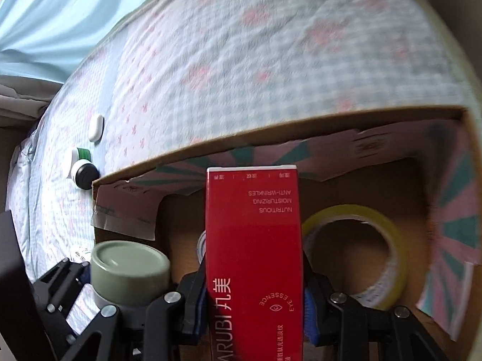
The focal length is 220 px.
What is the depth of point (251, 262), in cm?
9.0
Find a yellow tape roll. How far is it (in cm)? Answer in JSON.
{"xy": [380, 295], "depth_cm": 13.5}
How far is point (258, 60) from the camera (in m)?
0.222
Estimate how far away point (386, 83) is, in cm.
16.5
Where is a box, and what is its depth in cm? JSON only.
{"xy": [254, 256], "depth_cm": 9.0}
